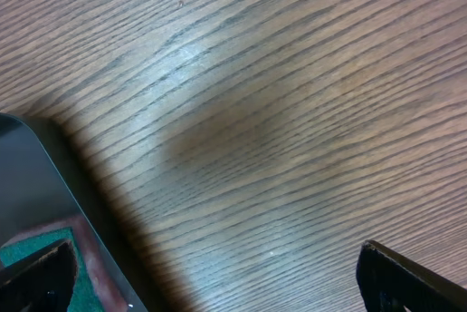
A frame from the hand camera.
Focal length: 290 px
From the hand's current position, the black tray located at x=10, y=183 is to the left.
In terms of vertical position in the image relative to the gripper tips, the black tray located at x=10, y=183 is further up.
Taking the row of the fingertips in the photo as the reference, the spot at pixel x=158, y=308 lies below it.
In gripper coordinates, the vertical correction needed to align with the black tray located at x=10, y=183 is 0.044 metres down.
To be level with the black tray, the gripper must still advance 0.114 metres.
